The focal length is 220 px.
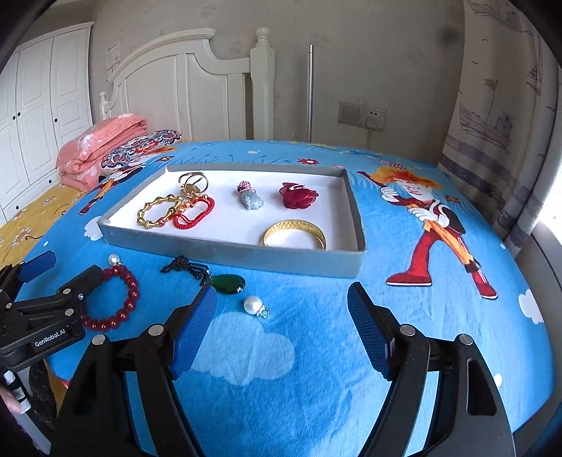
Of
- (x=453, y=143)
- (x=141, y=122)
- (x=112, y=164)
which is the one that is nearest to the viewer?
(x=453, y=143)

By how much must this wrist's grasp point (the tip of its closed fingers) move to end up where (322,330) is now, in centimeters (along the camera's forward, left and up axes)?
(1.1, -2.7, -3.3)

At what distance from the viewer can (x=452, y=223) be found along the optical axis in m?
0.25

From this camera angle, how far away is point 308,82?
60.2 centimetres

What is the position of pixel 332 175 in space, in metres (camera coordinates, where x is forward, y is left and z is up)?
(0.292, -0.071, 0.080)

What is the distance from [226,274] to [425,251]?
207 mm

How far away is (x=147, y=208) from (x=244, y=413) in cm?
27.0

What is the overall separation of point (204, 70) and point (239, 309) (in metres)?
1.01

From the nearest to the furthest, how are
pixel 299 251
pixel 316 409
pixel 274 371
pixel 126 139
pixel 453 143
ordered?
pixel 316 409 < pixel 274 371 < pixel 299 251 < pixel 453 143 < pixel 126 139

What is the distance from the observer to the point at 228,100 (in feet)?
2.54

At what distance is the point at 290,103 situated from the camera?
0.75 metres

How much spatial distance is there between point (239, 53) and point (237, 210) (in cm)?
84.7

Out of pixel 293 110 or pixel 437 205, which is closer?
pixel 437 205

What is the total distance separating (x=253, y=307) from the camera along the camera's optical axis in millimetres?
146

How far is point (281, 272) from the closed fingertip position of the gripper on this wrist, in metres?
0.05

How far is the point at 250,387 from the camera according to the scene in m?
0.11

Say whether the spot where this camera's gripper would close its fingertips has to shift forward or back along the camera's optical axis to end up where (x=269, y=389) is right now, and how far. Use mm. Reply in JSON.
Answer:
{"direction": "back", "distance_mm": 22}

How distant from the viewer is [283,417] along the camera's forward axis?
0.302 ft

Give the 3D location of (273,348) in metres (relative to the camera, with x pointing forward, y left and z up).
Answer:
(0.130, 0.006, -0.078)

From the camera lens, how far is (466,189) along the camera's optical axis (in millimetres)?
371

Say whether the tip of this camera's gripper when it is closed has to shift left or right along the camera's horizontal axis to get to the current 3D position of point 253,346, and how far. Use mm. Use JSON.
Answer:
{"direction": "left", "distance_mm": 21}

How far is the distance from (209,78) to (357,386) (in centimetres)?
106.2

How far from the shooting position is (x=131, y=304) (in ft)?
0.47

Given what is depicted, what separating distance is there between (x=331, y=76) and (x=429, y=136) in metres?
0.42

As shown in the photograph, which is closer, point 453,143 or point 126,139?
point 453,143

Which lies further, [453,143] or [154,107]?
[154,107]

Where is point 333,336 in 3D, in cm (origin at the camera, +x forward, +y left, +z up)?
(13.6, -3.6, -7.3)
